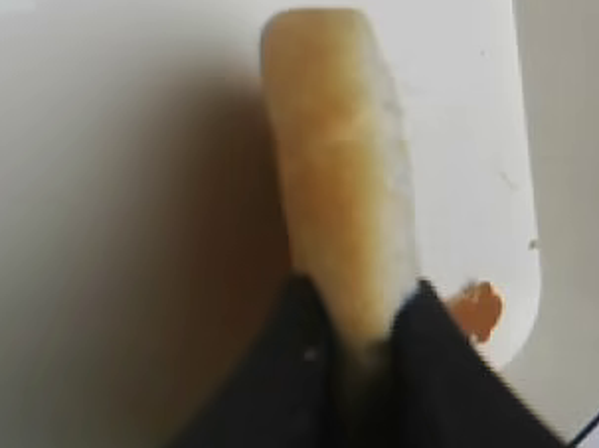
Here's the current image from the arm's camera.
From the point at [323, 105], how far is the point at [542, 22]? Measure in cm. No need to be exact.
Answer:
The distance from the point at [323, 105] to the point at [542, 22] is 14 cm.
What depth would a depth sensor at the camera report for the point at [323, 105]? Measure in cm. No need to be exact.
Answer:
The depth at the point at [323, 105] is 11 cm.
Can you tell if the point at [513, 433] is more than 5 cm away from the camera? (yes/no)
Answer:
yes
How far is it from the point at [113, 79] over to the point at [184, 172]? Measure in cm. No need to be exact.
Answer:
Measured point to point, the point at [113, 79] and the point at [184, 172] are 2 cm apart.
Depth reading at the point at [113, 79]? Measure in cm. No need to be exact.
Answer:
The image puts the point at [113, 79] at a depth of 16 cm.
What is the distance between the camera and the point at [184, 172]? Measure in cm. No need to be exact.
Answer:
The estimated depth of the point at [184, 172] from the camera is 17 cm.
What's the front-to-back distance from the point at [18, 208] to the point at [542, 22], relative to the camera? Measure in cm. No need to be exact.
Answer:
The additional distance from the camera to the point at [542, 22], beyond the point at [18, 208], is 8 cm.
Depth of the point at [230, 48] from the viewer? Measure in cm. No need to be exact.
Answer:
From where the picture was taken, the point at [230, 48] is about 18 cm away.
